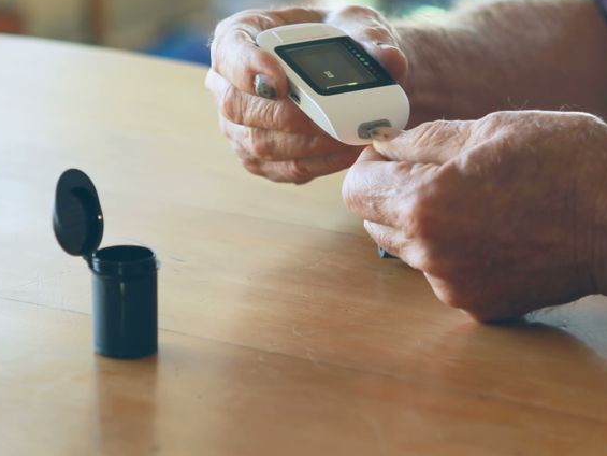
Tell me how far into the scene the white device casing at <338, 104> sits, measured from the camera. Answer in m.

Around 0.859 meters.

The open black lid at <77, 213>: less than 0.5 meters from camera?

no

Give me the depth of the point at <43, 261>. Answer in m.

Maybe 0.873 meters.

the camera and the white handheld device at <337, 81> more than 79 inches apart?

no

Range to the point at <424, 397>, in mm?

Close to 764 millimeters.

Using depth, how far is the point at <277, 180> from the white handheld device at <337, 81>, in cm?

Estimated: 10.9 centimeters.

